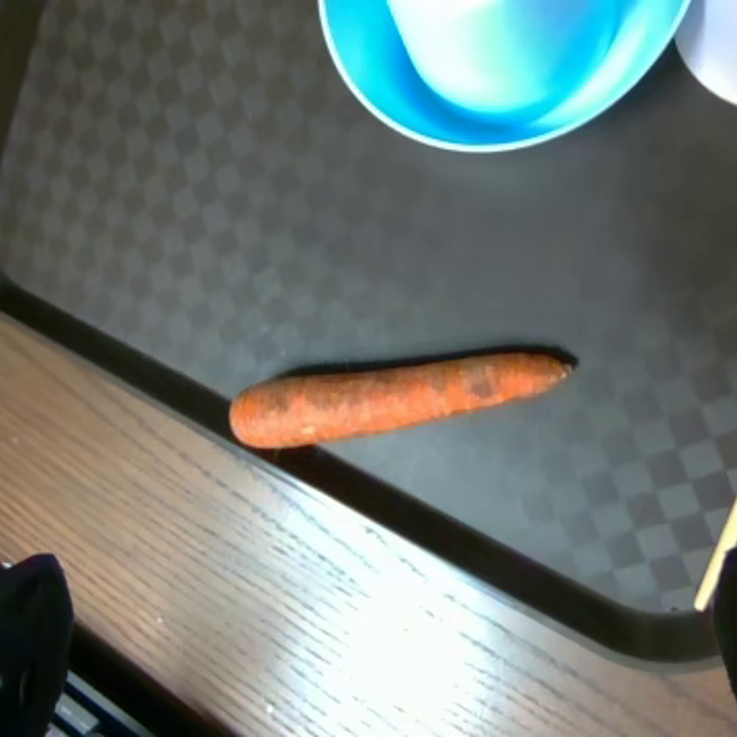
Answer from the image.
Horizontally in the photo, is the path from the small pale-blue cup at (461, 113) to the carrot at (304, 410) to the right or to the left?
Left.
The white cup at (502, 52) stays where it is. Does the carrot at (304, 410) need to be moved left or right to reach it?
Right.
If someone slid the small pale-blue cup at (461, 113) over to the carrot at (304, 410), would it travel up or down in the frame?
Down.
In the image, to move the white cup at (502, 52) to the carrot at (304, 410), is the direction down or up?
Down.
